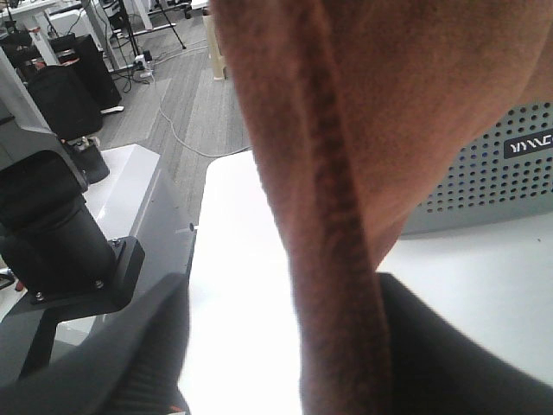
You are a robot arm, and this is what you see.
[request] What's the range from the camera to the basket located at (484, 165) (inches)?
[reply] 16.7 inches.
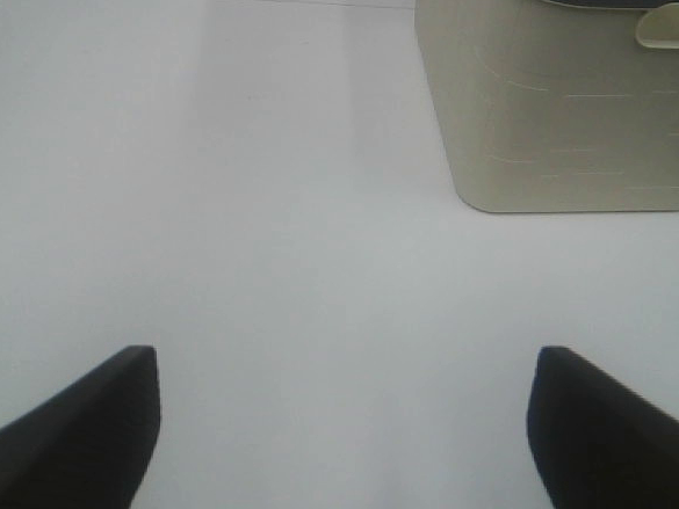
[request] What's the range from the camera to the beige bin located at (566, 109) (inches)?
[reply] 15.5 inches.
